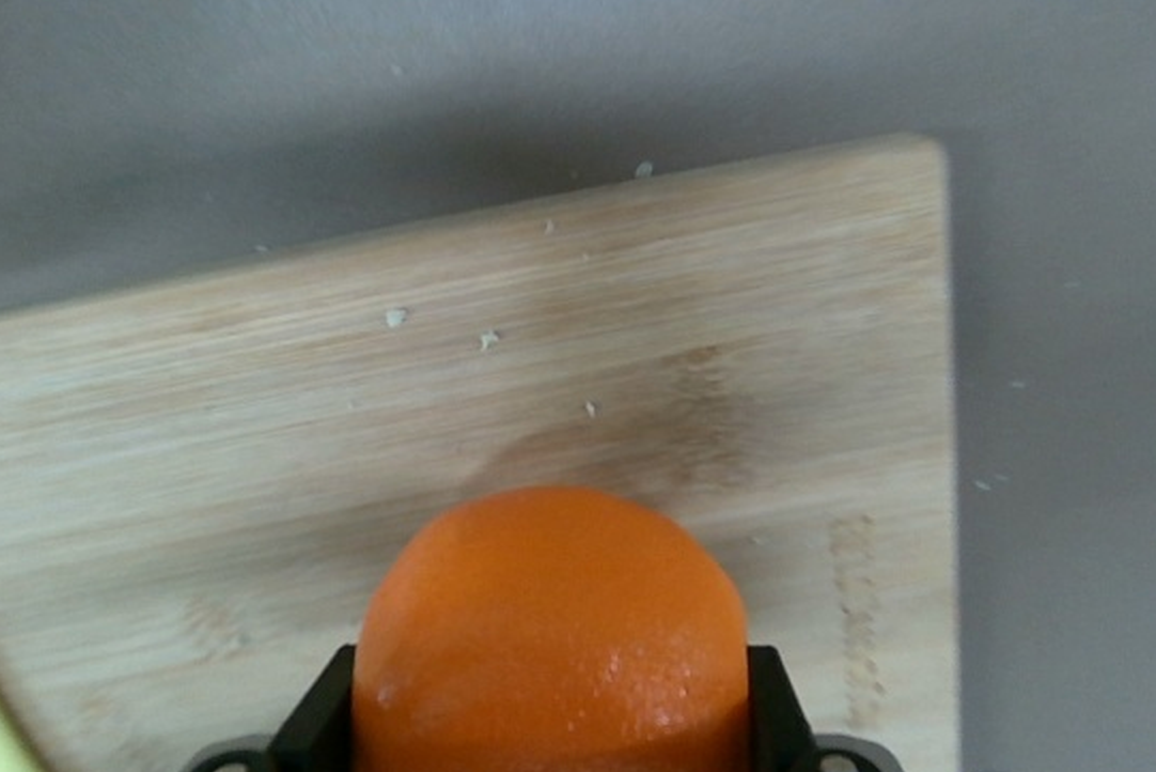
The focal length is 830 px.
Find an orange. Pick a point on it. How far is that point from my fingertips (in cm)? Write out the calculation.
Where the fingertips would meet: pixel (557, 679), depth ≈ 16.4 cm
Orange: pixel (552, 693), depth ≈ 11.8 cm
Ahead = object depth − fingertip depth = 11.8 − 16.4 = -4.6 cm
Right of the fingertips ≈ 0.2 cm
Down from the fingertips ≈ -1.5 cm
Straight-line distance = √(ahead² + right² + down²) = √((-4.6)² + 0.2² + (-1.5)²) = 4.8 cm
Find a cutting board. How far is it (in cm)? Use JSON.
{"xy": [178, 475], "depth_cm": 17.8}
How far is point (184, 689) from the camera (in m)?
0.20
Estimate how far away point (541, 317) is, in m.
0.17
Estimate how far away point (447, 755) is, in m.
0.12
